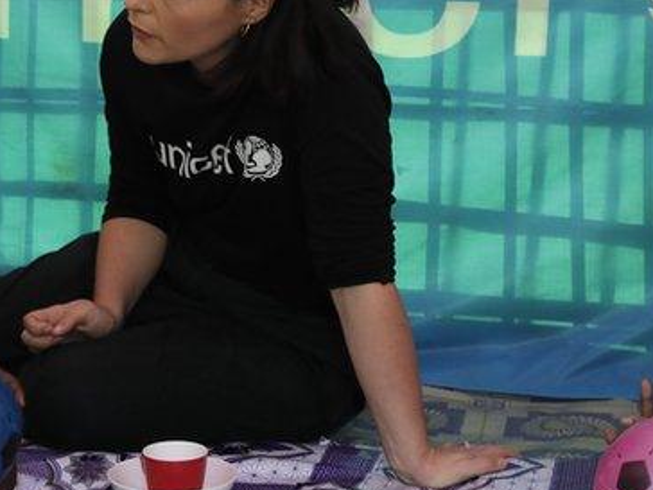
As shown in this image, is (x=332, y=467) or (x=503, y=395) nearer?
(x=332, y=467)

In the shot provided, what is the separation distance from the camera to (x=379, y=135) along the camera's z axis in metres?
2.85

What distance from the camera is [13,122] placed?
405cm

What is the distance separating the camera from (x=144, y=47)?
274 cm

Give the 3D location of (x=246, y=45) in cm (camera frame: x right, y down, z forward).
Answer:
(-15, -38, 283)

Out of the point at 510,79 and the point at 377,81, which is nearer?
the point at 377,81

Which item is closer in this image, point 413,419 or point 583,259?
point 413,419

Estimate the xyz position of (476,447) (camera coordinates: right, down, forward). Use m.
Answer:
(0.29, 0.39, 2.90)

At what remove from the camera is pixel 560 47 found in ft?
12.2

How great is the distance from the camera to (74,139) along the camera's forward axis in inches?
159

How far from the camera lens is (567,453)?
3127 millimetres

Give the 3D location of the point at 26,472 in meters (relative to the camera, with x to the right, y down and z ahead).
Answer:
(-0.59, 0.44, 2.89)

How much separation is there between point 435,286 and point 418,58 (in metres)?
0.59

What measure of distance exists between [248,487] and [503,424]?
0.79 m

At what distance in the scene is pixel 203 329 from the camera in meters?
3.11

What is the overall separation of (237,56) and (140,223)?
0.53 meters

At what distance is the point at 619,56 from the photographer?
146 inches

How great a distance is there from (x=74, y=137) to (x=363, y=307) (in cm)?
150

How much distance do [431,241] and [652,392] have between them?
1110 mm

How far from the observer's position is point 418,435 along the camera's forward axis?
2.81 metres

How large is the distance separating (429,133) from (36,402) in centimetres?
132
